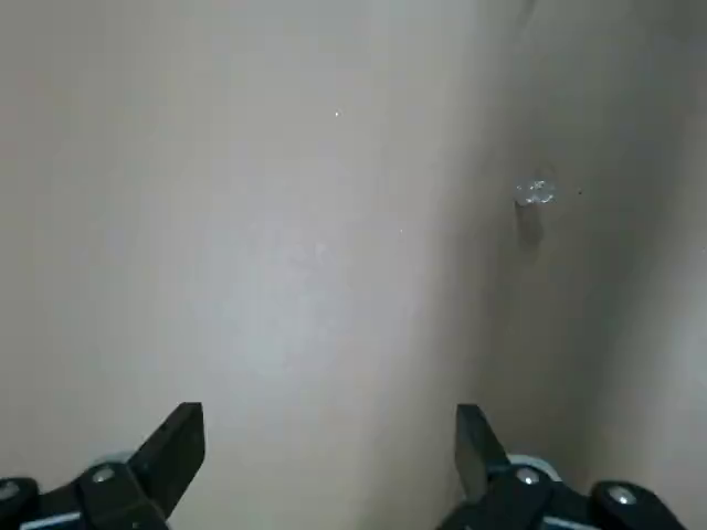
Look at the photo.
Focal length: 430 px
From the look of it, the vial at <536, 193> is 55.8 centimetres from the camera.
The distance from the camera to the spot at <117, 406> comes out to 63.4 centimetres.
Of the spot at <672, 49> and the spot at <46, 378>, the more remote from the camera is the spot at <46, 378>.
The distance from the camera to the spot at <340, 88> comes out to 55.2 centimetres.
Straight-line distance, the vial at <536, 193> to the spot at <117, 406>: 66.9 centimetres.
